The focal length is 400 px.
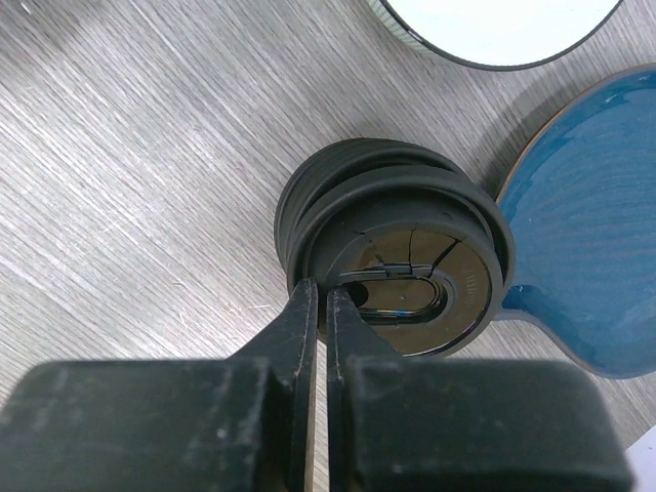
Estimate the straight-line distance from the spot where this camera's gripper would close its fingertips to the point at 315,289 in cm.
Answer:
1.6

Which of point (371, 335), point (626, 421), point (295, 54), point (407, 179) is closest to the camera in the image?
point (371, 335)

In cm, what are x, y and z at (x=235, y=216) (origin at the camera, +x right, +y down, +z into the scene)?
(-4.5, -1.4, 19.1)

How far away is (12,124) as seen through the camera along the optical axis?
165 mm

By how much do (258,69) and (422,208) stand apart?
4.04 inches

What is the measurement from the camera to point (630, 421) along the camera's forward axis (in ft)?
0.914

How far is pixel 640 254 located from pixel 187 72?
0.847ft

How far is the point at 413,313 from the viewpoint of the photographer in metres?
0.152

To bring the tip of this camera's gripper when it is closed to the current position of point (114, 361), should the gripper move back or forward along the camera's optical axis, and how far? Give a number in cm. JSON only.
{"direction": "back", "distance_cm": 11.5}

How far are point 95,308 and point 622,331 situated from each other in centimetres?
28.5

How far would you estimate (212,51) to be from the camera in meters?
0.173

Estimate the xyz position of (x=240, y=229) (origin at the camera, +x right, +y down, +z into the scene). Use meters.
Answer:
(-0.043, -0.008, 0.193)

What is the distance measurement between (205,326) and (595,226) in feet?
0.702

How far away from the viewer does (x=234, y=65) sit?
0.176 m

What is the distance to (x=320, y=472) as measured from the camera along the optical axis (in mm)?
238

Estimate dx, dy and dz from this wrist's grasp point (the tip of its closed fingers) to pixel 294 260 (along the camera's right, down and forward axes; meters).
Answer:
(-0.010, -0.012, -0.004)

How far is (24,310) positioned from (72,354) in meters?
0.029

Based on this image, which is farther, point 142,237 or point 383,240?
point 142,237

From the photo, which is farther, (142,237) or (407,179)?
(142,237)

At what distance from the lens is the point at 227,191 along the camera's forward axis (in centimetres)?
18.8

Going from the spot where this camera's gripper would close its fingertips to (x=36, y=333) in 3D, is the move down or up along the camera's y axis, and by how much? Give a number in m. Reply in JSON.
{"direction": "down", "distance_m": 0.023}

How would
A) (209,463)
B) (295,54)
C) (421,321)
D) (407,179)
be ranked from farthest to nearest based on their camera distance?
1. (295,54)
2. (421,321)
3. (407,179)
4. (209,463)

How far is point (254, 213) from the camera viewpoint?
19.3 cm

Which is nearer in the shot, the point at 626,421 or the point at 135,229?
the point at 135,229

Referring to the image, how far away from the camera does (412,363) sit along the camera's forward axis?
0.113 ft

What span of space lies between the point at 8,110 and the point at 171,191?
0.070 metres

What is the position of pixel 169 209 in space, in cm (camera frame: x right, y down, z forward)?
(-7.4, -1.7, 18.5)
